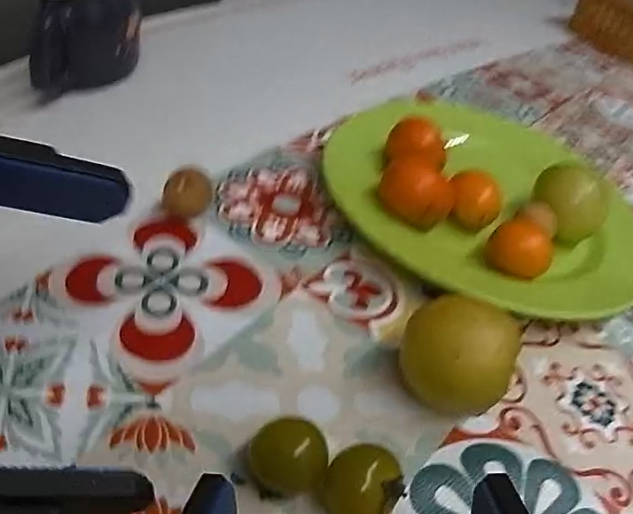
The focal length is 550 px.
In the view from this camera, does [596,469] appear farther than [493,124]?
No

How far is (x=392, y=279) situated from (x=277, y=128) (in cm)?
16.3

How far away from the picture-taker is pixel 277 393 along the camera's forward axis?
0.724 ft

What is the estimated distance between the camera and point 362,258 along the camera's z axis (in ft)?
0.953

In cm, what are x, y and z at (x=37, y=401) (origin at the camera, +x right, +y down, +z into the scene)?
(-11.8, 5.6, 20.2)

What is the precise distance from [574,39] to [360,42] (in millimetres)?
466

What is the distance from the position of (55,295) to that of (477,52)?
1.804ft

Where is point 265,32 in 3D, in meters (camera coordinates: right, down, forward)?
(-0.056, -0.242, 0.551)

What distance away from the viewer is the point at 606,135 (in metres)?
0.495

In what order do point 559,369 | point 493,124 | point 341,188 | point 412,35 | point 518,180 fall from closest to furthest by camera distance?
point 559,369 < point 341,188 < point 518,180 < point 493,124 < point 412,35

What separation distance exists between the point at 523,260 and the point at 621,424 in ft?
0.324

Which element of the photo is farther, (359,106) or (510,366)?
(359,106)

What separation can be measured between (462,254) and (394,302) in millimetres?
56

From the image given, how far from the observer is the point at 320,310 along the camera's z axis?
25.9 centimetres

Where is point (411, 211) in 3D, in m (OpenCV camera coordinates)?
(0.050, -0.025, 0.288)

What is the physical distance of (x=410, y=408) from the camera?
0.223m

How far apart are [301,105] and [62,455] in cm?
31.8

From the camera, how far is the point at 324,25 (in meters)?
0.593

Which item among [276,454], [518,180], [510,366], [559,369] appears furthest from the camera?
[518,180]

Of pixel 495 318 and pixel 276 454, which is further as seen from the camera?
pixel 495 318

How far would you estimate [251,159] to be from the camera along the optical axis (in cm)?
35.1

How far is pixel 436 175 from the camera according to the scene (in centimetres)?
28.9

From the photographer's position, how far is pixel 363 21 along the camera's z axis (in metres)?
0.625
